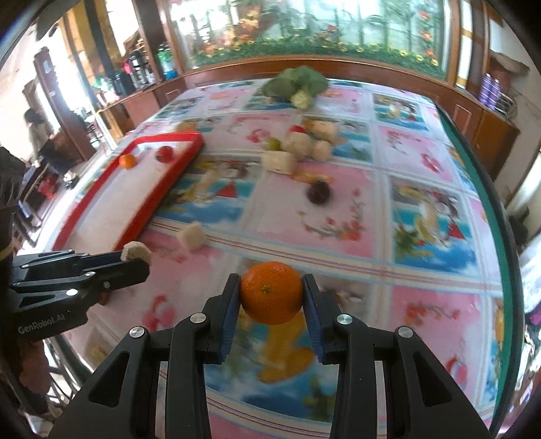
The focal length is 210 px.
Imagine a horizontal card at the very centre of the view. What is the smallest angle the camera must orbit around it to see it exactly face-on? 37°
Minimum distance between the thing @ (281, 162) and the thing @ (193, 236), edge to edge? 0.104 m
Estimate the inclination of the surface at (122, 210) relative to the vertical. 89°
